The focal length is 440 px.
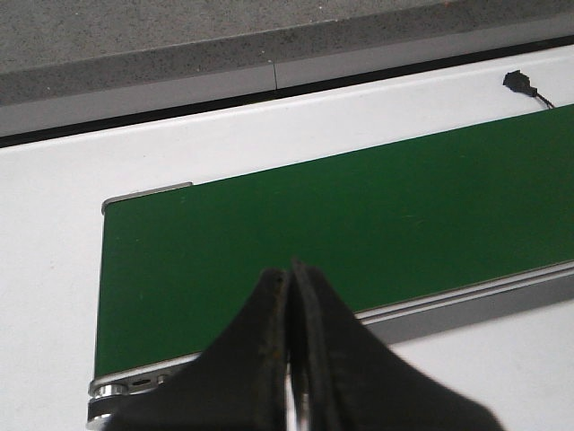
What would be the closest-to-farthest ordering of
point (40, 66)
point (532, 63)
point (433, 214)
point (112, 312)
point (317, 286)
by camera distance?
point (317, 286) → point (112, 312) → point (433, 214) → point (40, 66) → point (532, 63)

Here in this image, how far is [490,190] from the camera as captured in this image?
358mm

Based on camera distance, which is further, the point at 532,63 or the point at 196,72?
the point at 532,63

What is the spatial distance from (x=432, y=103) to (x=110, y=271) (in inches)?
15.91

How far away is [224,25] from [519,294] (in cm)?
40.2

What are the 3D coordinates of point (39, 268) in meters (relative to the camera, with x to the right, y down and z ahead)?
(-0.237, 0.070, 0.423)

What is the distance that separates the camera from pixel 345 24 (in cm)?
50.0

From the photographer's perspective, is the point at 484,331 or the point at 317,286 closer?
the point at 317,286

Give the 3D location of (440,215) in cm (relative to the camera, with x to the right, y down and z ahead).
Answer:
(12.0, 1.6, 34.7)

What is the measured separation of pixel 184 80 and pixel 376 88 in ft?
0.781

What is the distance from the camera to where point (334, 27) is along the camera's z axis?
1.640ft

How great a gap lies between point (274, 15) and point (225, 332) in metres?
0.484

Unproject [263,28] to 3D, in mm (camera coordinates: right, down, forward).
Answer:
(-27, -187, 493)

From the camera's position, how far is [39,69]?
47.6 centimetres

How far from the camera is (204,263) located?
0.336 metres

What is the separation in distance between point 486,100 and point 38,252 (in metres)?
0.522

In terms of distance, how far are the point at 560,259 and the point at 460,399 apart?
305 millimetres

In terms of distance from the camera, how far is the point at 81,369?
35.9 centimetres

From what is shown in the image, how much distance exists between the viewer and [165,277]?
33.1 cm

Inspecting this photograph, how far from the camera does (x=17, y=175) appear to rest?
507 mm

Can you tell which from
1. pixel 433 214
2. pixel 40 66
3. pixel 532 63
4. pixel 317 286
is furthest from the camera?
pixel 532 63

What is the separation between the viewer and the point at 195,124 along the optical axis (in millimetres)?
541

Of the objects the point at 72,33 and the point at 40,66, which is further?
the point at 72,33
